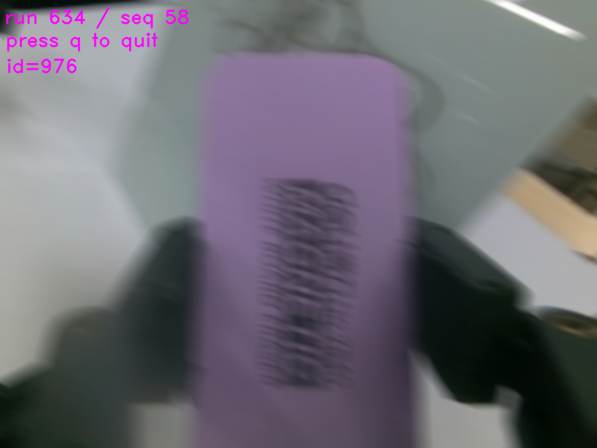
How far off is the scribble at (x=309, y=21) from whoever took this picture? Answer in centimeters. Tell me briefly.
I'd estimate 18.0 centimeters.
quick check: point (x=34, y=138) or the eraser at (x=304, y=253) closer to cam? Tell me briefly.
I'd say the eraser at (x=304, y=253).
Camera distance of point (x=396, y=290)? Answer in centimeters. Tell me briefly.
About 8.8 centimeters.
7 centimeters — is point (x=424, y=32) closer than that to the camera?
No
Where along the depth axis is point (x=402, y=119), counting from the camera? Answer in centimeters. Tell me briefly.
Somewhere near 9.2 centimeters.
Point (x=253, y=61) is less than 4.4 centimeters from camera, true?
No
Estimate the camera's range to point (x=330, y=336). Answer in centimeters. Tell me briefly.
The camera is 8.7 centimeters from point (x=330, y=336).
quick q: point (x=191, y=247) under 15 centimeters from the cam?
Yes
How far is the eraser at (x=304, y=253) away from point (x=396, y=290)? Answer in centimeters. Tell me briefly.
Close to 2.1 centimeters.
